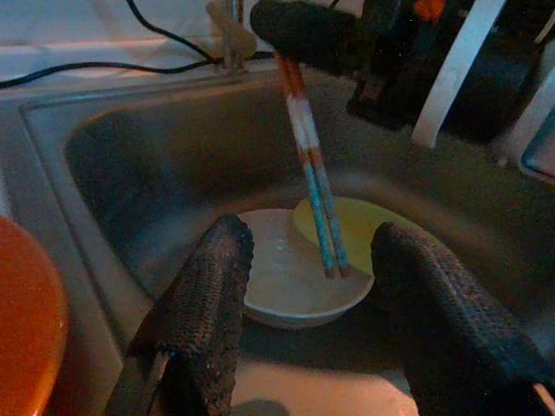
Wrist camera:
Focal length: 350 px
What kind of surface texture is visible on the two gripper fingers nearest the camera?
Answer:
The gripper fingers have a fine, bumpy, grid-like texture.
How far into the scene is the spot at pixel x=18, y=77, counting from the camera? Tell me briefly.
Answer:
Close to 0.364 m.
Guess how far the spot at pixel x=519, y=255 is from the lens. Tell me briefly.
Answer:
Estimated at 0.418 m.
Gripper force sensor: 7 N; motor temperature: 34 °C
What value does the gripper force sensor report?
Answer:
The gripper force sensor reports 7 N.
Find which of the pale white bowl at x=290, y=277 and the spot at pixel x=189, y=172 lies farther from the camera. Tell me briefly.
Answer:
The spot at pixel x=189, y=172, by depth.
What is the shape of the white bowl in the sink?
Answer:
The white bowl is round.
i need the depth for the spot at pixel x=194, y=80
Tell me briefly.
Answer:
Depth: 0.415 m.
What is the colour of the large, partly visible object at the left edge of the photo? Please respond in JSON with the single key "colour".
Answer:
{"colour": "orange"}
